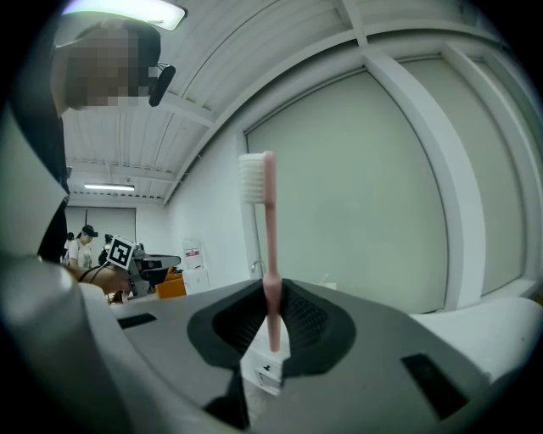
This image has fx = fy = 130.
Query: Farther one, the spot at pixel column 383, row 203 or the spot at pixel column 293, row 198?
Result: The spot at pixel column 293, row 198.
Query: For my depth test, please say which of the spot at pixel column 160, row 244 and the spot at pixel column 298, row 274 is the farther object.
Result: The spot at pixel column 160, row 244.
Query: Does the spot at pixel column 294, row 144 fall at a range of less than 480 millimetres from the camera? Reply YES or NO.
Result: NO.
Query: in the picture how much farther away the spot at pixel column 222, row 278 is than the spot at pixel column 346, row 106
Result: Roughly 641 millimetres.
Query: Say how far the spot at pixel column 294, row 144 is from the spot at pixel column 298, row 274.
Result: Roughly 1143 millimetres.
